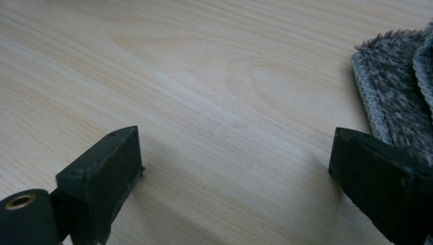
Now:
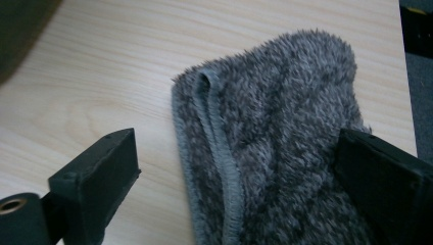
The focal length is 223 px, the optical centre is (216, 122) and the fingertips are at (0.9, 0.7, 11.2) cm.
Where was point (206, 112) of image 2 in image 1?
[428, 80]
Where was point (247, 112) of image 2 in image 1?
out of view
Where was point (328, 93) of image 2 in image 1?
out of view
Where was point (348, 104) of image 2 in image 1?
out of view
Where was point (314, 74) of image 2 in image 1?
out of view
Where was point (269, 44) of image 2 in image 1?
out of view
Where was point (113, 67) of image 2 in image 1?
[272, 31]
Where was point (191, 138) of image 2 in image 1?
[393, 113]
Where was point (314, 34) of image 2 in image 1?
out of view
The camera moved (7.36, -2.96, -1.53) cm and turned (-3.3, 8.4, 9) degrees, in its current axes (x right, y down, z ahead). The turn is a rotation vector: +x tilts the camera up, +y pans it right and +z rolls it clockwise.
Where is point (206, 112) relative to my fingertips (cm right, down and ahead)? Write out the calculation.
Match in image 1: (428, 80)
Lens distortion: small
Without the rotation = (428, 80) rotated by (3.3, -8.4, -9) degrees = (367, 45)
Disparity in x = 367 - 206 = 161 px
Pixels from centre = 367 - 216 = 151 px
Depth = (focal length × move right - pixels from centre × move ahead) / disparity = (223 × 7.36 - 151 × (-1.53)) / 161 = (1641.28 - (-231.03)) / 161 = 1872.31 / 161 = 11.6 cm
Right of the camera = (x - centre x) × depth / focal length = (206 - 216) × 11.6 / 223 = -0.5 cm
Down from the camera = (y - centre y) × depth / focal length = (112 - 122) × 11.6 / 223 = -0.5 cm
From the fingertips = (right, down, depth) - fingertips = (-0.5, -0.5, 11.6) - (0.9, 0.7, 11.2) = (-1.4, -1.2, 0.4) cm
Would closing now pinch that exact spot? maybe
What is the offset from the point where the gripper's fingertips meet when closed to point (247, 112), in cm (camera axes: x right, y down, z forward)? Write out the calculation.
Match in image 1: out of view, so can't triangulate
Depth by eye ≈ 11.1 cm
Right of the camera = (x - centre x) × depth / focal length = (247 - 216) × 11.1 / 223 = 1.5 cm
Down from the camera = (y - centre y) × depth / focal length = (112 - 122) × 11.1 / 223 = -0.5 cm
From the fingertips = (right, down, depth) - fingertips = (1.5, -0.5, 11.1) - (0.9, 0.7, 11.2) = (0.6, -1.2, -0.1) cm
Would closing now pinch that exact spot? maybe
